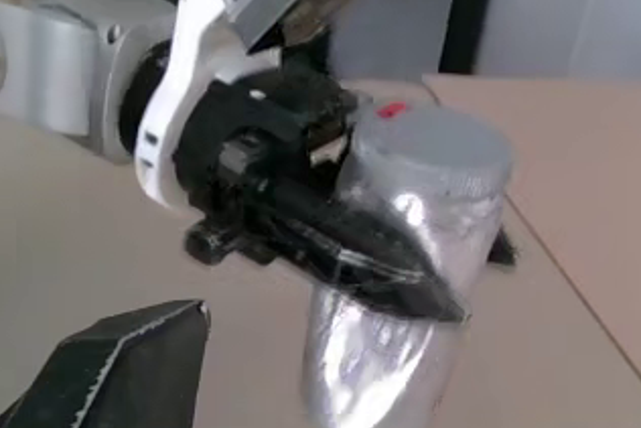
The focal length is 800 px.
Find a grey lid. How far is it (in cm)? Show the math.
Pixel: (412, 149)
Edges: (354, 142), (511, 158)
Size in pixels = √((511 − 354)² + (158 − 142)²) = 158 px
Real size ≈ 4.8 cm
Depth = focal length × real size ÷ size in pixels = 800 × 4.8 ÷ 158 = 24.3 cm
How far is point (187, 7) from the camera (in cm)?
24.5
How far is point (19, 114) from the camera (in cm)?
28.7
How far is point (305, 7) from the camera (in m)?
0.239
